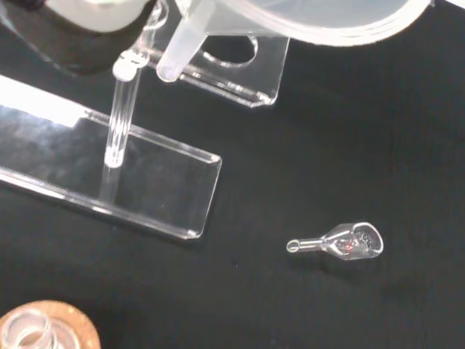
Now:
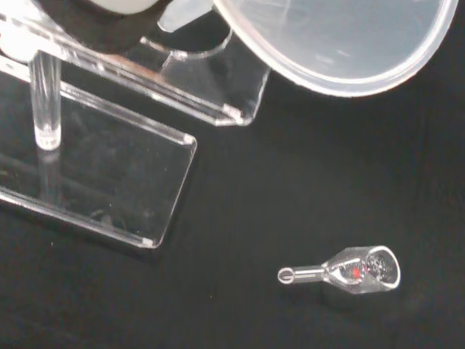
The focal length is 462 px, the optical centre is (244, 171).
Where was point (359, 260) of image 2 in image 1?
[349, 232]
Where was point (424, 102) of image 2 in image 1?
[386, 124]
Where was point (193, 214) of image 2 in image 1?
[221, 209]
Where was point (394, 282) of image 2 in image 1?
[379, 250]
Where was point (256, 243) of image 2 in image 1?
[270, 228]
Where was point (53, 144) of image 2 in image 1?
[117, 163]
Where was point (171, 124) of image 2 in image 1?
[200, 147]
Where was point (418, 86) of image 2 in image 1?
[380, 113]
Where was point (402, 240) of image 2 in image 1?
[383, 224]
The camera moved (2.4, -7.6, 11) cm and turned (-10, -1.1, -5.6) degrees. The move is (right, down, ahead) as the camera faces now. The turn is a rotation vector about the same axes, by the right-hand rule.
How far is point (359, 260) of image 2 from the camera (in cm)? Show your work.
Match in image 1: (349, 232)
Lens distortion: small
Without the rotation = (349, 232) rotated by (10, 1.1, 5.6) degrees = (355, 162)
Parallax in y = 162 - 260 = -98 px
Pixels from centre = 162 - 171 = -9 px
Depth = (focal length * move down - pixels from centre * move ahead) / parallax = (462 * (-7.6) - (-9) * 11) / (-98) = (-3511.2 - (-99)) / (-98) = -3412.2 / (-98) = 34.8 cm
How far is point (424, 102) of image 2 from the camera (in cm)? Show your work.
Match in image 1: (386, 124)
Lens distortion: small
Without the rotation = (386, 124) rotated by (10, 1.1, 5.6) degrees = (408, 55)
Parallax in y = 55 - 102 = -47 px
Pixels from centre = 55 - 171 = -116 px
Depth = (focal length * move down - pixels from centre * move ahead) / parallax = (462 * (-7.6) - (-116) * 11) / (-47) = (-3511.2 - (-1276)) / (-47) = -2235.2 / (-47) = 47.6 cm
